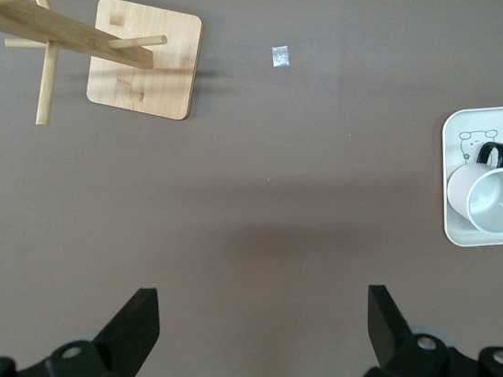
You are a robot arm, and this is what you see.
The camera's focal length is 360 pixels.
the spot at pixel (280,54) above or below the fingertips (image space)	above
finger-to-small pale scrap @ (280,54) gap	0.434 metres
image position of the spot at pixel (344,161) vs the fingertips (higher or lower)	higher
